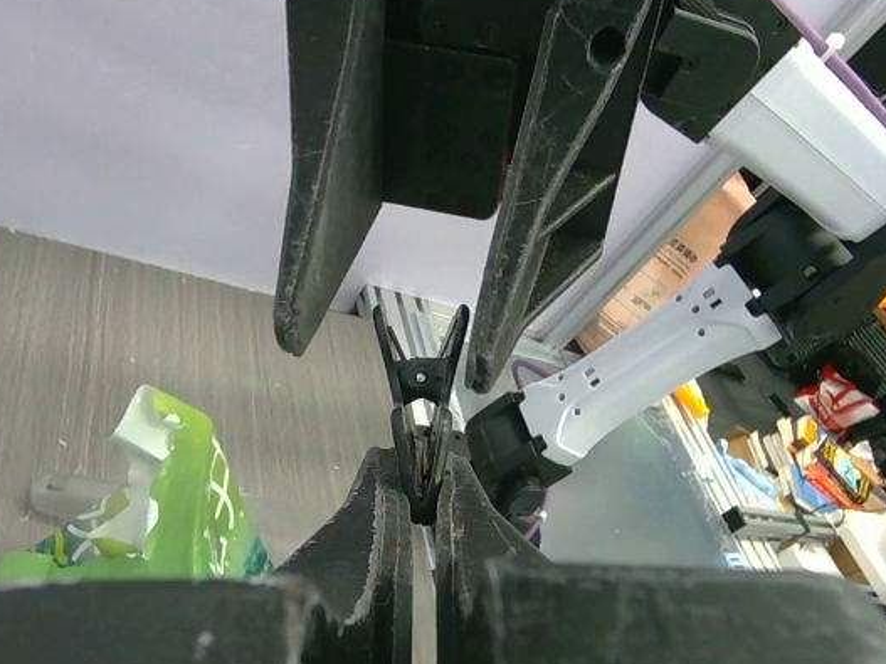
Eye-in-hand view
the black clip distance along gripper axis:
2 centimetres
